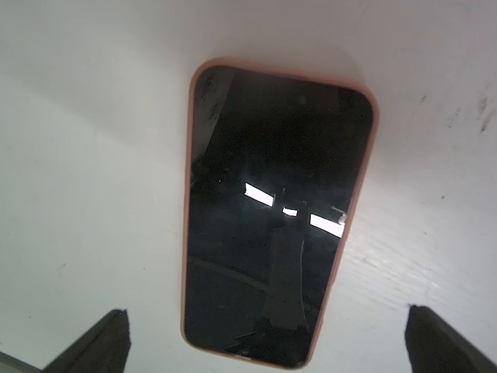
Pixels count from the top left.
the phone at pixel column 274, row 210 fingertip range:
5 cm
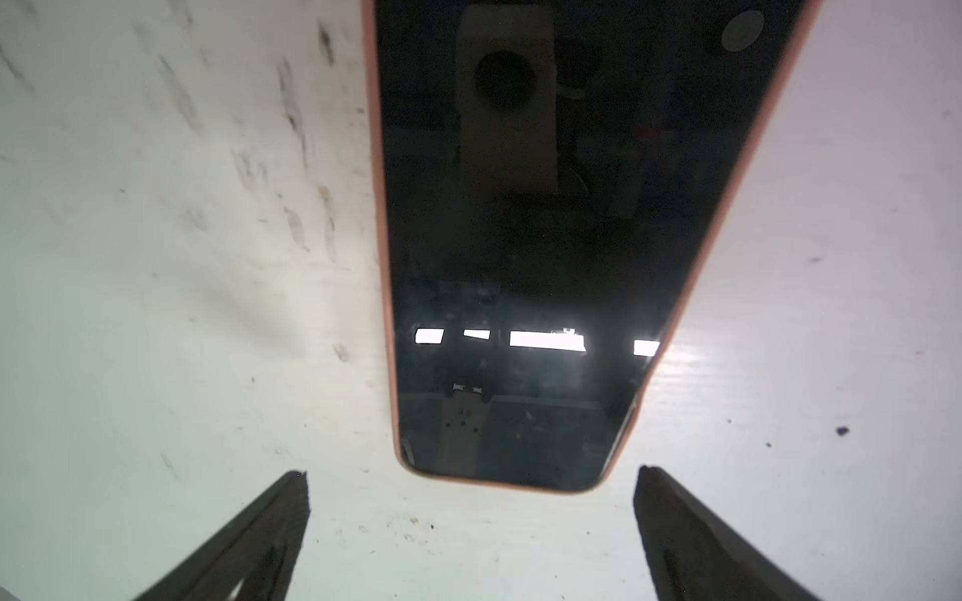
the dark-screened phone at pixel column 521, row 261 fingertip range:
6 cm
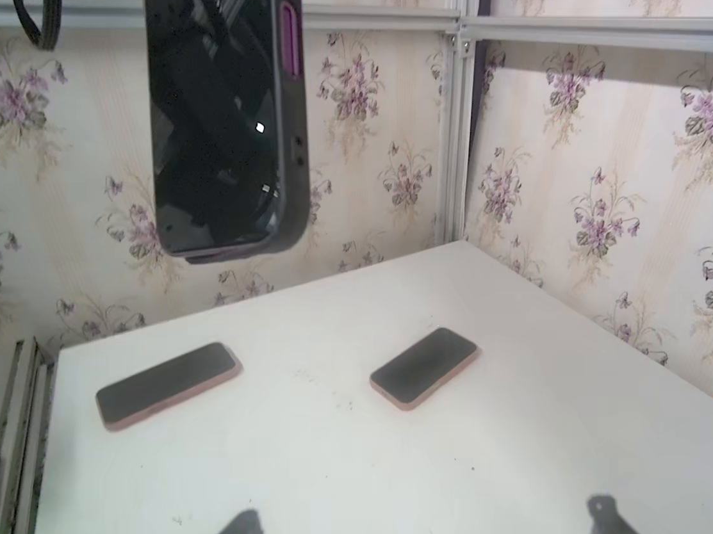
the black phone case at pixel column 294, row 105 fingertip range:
10 cm
